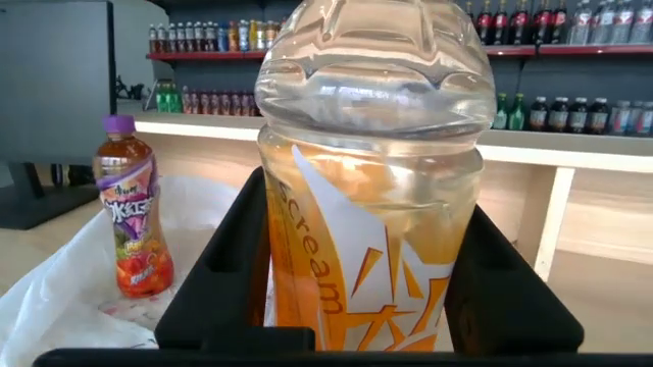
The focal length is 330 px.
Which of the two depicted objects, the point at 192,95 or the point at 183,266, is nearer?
the point at 183,266

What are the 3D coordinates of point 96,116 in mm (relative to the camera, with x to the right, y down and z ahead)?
(-421, -119, 610)

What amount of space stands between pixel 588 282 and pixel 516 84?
1.643m

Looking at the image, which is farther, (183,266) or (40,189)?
(40,189)

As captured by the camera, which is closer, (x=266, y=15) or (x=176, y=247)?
(x=176, y=247)

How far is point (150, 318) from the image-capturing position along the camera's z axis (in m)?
0.377

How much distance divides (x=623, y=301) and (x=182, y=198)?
59.0 cm

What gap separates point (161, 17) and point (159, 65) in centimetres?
30.8

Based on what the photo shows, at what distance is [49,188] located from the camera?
772 mm

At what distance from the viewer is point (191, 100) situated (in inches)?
82.69

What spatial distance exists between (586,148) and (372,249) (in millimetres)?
452

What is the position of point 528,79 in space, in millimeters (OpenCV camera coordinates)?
(1054, -538, 1758)

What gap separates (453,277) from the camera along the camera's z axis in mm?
93

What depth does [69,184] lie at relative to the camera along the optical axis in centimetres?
79.0

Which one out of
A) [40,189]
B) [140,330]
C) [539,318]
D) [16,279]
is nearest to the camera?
[539,318]

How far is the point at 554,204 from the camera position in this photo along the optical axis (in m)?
0.409

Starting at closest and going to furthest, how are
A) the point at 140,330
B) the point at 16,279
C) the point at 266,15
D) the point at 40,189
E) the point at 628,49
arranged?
the point at 140,330 → the point at 16,279 → the point at 40,189 → the point at 628,49 → the point at 266,15

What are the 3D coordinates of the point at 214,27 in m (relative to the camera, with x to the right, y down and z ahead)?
(-0.658, -0.907, 1.963)

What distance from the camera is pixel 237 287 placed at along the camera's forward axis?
75 millimetres

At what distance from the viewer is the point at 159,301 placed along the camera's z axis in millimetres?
410

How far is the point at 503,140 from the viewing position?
455mm

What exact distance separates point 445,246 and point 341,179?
0.033m

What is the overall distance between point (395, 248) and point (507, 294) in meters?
0.026
